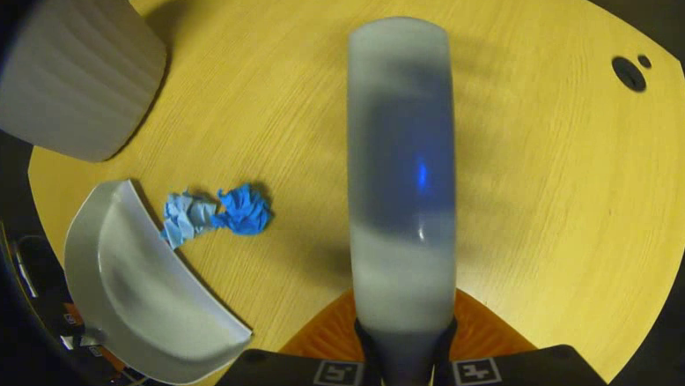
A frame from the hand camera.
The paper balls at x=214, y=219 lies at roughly 8 in from the camera.
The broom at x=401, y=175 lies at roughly 3 in from the camera.
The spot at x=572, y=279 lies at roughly 6 in from the camera.
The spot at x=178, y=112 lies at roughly 10 in from the camera.
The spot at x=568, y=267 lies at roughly 6 in from the camera.
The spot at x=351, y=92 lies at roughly 4 in from the camera.
